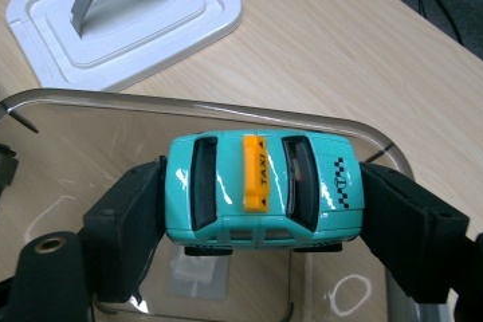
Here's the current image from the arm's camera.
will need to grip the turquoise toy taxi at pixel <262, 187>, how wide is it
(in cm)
3.4
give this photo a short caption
toy taxi gripped over a clear bin
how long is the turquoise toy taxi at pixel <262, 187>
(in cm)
5.8
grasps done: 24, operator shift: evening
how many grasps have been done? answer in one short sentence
24 grasps have been done.
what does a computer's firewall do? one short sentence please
it filters network traffic to block connections that aren't allowed.
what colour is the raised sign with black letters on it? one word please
orange
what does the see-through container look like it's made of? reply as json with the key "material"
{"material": "plastic"}
